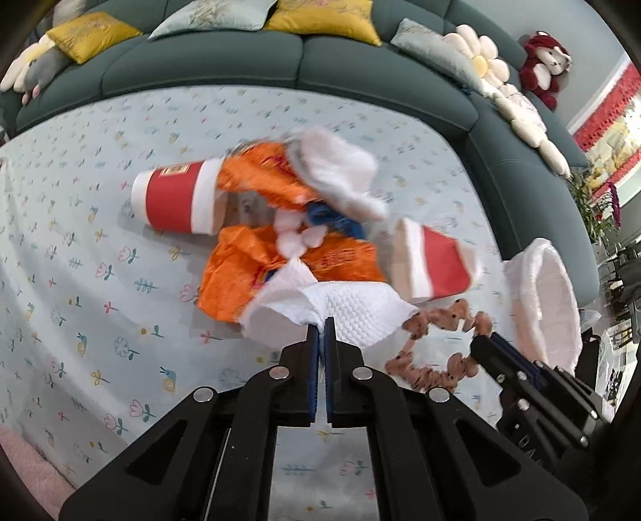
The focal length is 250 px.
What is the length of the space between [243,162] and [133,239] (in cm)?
12.9

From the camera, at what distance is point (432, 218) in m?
0.281

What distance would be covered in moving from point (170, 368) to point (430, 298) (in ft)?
0.731

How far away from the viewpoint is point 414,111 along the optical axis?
711 millimetres

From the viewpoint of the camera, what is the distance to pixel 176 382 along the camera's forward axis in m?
0.148

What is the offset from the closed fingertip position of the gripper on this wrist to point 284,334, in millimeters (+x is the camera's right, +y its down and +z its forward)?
(-21, 7, 2)

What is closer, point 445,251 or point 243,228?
point 243,228

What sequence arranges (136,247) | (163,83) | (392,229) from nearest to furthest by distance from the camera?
(136,247)
(392,229)
(163,83)

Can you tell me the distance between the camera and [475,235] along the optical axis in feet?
0.960

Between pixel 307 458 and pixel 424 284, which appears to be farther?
pixel 424 284

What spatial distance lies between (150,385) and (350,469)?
173 mm

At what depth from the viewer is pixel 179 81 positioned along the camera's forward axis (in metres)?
0.514

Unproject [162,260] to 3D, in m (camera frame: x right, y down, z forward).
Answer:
(-0.139, 0.000, 0.185)

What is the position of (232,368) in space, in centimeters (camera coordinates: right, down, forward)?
(-6.7, 8.1, 16.5)

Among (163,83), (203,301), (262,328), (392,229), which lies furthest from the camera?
(163,83)

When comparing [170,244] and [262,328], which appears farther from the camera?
[170,244]

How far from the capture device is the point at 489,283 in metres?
0.265

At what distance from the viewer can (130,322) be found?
155mm

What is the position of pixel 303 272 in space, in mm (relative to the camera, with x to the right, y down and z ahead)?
(-11, 7, 142)

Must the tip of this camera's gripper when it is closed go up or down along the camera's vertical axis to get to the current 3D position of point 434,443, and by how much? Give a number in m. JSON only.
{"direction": "down", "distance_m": 0.019}

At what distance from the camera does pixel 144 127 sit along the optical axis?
24.0 centimetres

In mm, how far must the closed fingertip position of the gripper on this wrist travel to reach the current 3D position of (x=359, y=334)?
26

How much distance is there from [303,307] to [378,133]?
0.317 metres

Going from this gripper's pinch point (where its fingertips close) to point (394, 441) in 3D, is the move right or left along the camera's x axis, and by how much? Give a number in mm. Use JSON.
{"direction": "right", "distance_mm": 19}

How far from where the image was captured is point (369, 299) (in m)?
0.146

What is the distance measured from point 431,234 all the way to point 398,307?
0.114 metres

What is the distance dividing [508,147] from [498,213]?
270mm
